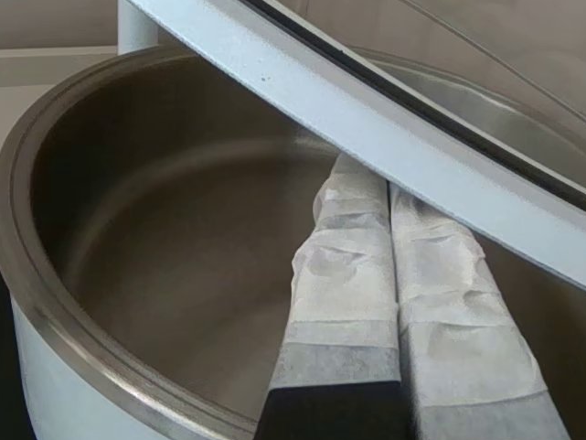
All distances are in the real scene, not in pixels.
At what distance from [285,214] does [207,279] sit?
0.246 ft

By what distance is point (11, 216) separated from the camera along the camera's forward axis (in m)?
0.217

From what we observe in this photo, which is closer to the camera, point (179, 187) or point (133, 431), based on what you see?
point (133, 431)

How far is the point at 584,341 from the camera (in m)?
0.302

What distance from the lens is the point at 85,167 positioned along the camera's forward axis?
0.337 m

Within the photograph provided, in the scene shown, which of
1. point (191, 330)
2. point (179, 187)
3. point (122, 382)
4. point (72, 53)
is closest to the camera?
point (122, 382)

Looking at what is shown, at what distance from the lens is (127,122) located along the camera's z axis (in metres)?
0.359

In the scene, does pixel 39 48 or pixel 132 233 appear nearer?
pixel 132 233

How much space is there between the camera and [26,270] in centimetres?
19.5

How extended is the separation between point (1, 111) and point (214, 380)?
1.038ft

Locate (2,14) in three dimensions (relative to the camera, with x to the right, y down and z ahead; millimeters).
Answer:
(-261, -186, 537)

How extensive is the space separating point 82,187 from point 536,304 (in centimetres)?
26.2

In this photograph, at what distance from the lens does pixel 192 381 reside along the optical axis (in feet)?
1.014

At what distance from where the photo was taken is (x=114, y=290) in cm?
34.2

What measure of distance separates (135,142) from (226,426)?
25.3cm

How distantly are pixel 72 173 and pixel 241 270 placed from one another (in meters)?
0.117

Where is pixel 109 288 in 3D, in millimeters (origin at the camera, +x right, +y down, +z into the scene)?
(-102, 38, 342)

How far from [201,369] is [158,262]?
78 mm

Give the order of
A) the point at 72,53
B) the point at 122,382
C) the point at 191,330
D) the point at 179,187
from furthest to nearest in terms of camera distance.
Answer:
the point at 72,53
the point at 179,187
the point at 191,330
the point at 122,382

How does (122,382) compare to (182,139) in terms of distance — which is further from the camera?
(182,139)

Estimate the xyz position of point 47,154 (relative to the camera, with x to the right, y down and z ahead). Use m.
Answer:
(-0.113, -0.031, 0.278)

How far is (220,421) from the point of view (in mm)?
157

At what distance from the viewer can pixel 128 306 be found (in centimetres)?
33.9
